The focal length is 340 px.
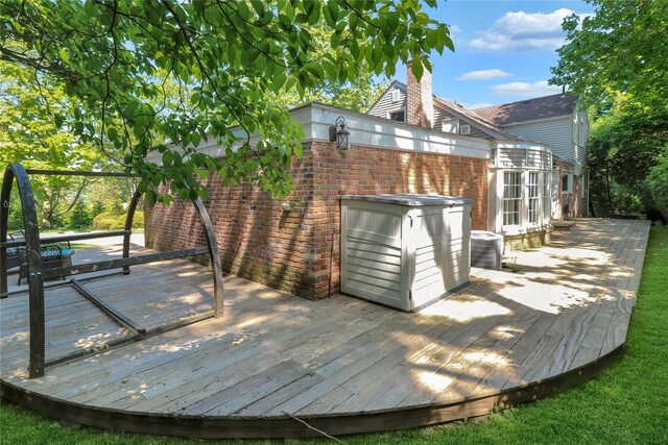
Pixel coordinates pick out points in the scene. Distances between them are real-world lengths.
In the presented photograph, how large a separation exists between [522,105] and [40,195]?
2343cm

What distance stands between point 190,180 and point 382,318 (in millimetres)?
3110

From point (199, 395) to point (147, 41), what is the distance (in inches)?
112

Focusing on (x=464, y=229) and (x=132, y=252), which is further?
(x=132, y=252)

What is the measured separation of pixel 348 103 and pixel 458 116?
11988 millimetres

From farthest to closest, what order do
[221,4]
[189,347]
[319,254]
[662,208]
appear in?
[662,208]
[319,254]
[189,347]
[221,4]

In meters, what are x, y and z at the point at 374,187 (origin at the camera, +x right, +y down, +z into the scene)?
(0.69, -0.61, 5.82)

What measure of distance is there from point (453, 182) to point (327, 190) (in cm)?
389

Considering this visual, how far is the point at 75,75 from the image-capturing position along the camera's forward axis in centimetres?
255

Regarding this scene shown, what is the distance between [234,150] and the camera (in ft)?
20.5

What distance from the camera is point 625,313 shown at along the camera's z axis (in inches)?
171

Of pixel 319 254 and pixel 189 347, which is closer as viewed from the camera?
pixel 189 347

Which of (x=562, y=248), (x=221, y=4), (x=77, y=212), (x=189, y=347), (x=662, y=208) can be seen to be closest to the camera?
(x=221, y=4)

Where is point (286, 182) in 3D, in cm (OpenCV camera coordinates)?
(-50, -42, 354)

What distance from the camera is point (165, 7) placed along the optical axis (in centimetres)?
198

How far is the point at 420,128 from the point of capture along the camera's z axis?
6.66 meters

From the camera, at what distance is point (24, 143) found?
869cm

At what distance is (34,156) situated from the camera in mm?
9469

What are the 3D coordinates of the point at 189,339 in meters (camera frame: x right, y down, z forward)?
(-1.62, 1.31, 3.77)

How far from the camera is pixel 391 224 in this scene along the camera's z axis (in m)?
4.62

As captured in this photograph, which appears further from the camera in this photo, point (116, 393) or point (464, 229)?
point (464, 229)

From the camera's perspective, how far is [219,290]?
4332 mm

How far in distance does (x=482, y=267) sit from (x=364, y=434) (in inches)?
211
